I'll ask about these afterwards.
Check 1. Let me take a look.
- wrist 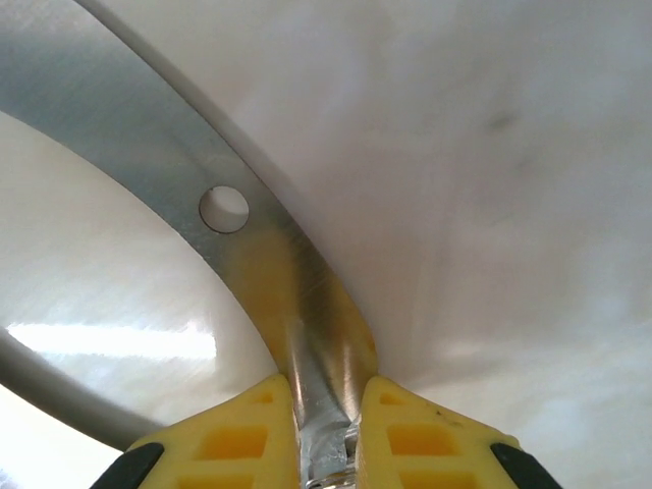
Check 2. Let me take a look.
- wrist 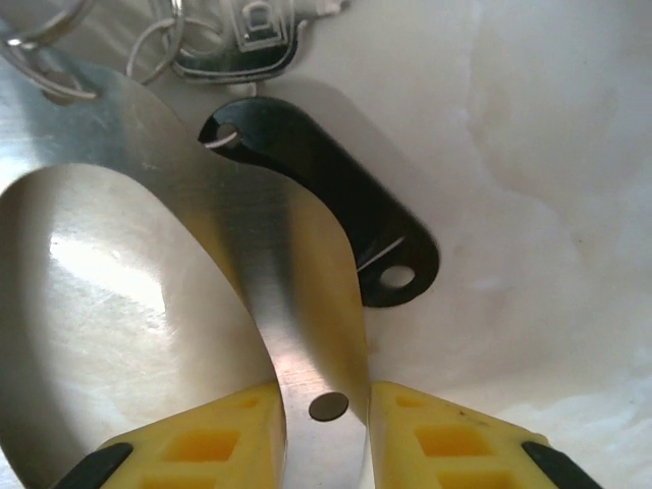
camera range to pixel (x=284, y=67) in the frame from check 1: 6.8 centimeters
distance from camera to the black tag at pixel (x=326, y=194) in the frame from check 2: 6.9 centimeters
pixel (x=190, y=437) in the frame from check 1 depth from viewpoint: 6.6 centimeters
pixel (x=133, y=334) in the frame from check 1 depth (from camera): 8.7 centimeters
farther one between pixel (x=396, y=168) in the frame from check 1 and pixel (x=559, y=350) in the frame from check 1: Pixel (x=559, y=350) in the frame from check 1
